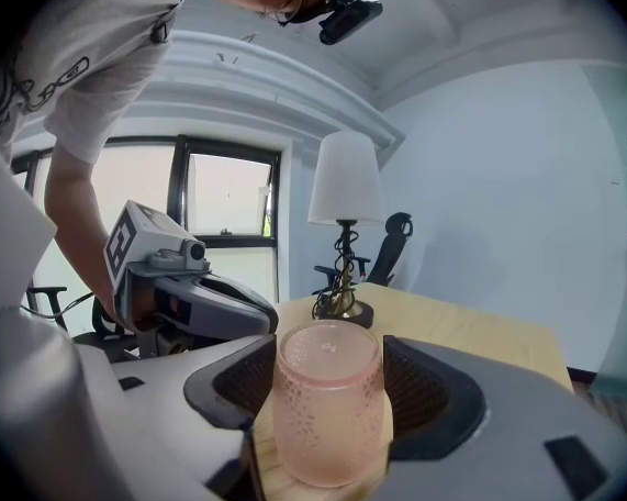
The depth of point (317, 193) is 30 cm.
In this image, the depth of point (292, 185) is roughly 135 cm.
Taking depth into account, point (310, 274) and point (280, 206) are 68 cm apart.
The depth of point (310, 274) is 152 cm.
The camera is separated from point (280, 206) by 150 cm.
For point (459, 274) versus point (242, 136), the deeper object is point (242, 136).
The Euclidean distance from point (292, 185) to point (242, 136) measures 63 cm.
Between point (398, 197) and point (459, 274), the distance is 93 cm.
